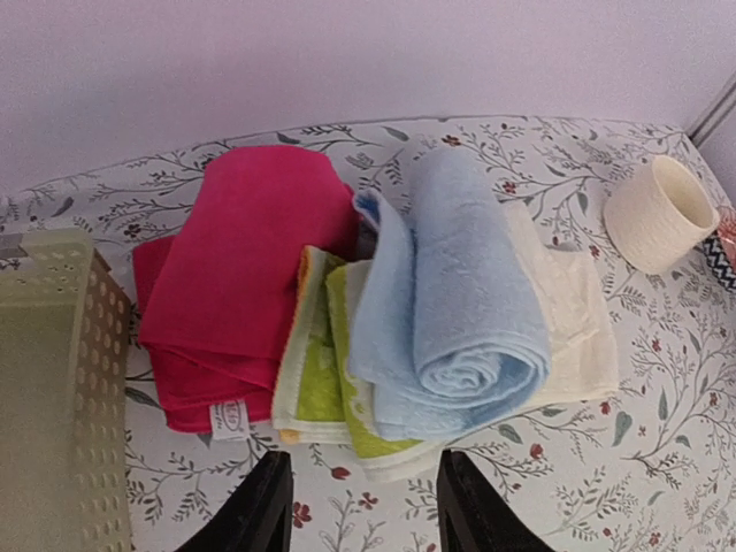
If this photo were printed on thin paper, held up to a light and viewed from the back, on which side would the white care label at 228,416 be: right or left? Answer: right
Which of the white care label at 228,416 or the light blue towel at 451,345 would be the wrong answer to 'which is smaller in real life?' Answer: the light blue towel
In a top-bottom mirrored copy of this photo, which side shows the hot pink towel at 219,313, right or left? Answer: left
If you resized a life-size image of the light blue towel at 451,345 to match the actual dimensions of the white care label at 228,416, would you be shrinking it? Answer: yes
